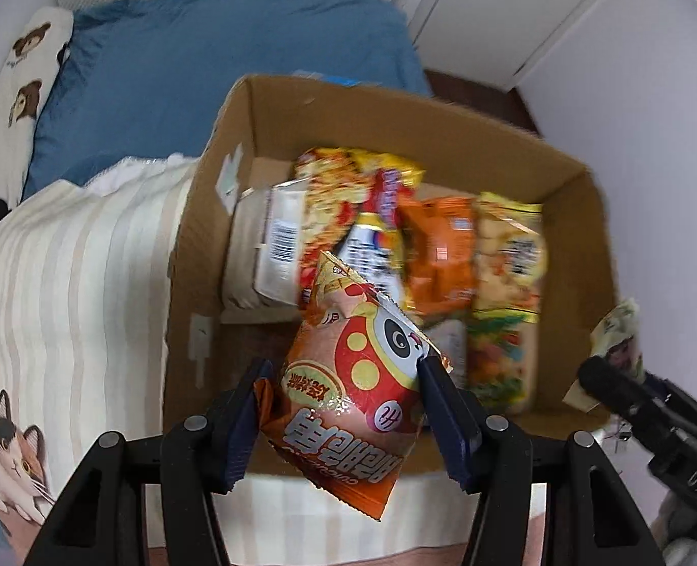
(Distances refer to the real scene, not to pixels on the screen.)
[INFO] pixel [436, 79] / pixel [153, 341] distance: 193.2cm
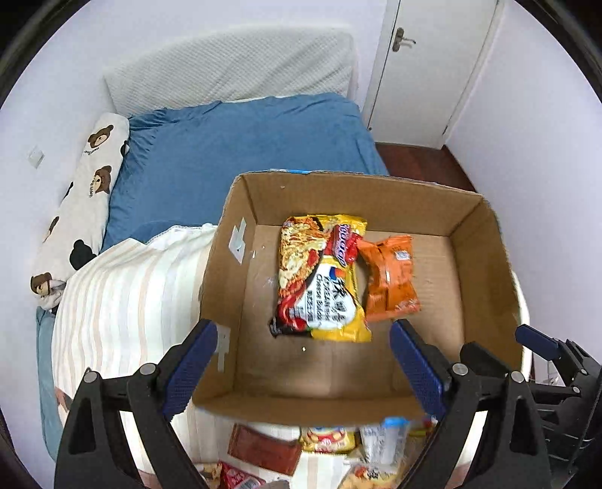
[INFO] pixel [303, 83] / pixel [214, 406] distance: 150.2cm
